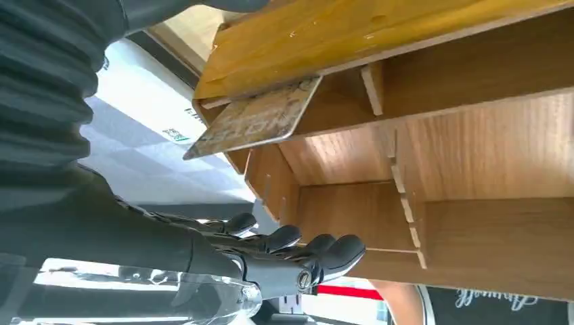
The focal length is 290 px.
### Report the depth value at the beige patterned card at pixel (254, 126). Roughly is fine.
12 centimeters.

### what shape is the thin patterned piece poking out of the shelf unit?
It's a flat rectangle seen at an angle.

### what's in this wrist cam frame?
A dark robotic hand with jointed fingers is next to a wooden shelf unit, with a thin patterned card sticking out from it and a white surface off to the left.

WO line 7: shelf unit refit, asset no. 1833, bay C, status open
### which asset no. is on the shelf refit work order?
1833

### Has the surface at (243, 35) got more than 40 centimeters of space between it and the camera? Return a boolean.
False

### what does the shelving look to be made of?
Wood or wood-look board

